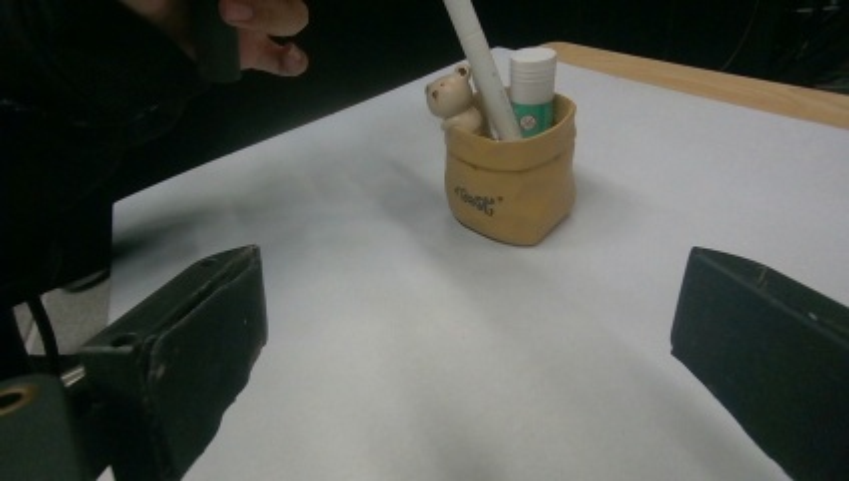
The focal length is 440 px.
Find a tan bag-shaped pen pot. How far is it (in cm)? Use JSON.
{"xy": [507, 177], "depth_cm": 24.5}
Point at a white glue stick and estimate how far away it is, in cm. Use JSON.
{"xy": [531, 61], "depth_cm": 23.5}
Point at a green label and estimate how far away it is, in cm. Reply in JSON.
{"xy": [535, 115], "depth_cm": 25.2}
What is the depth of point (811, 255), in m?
0.23
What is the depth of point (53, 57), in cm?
22.6
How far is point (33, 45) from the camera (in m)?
0.22
